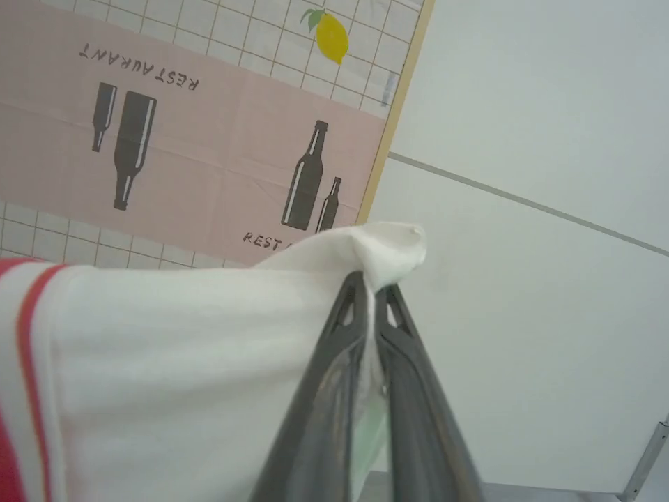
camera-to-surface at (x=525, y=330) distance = 903mm
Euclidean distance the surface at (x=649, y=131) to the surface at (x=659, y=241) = 313mm
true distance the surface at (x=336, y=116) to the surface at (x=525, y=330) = 757mm
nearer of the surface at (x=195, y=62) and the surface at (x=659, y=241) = The surface at (x=195, y=62)
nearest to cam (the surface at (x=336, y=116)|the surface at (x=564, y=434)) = The surface at (x=336, y=116)
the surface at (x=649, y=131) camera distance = 828mm
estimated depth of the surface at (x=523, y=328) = 901mm
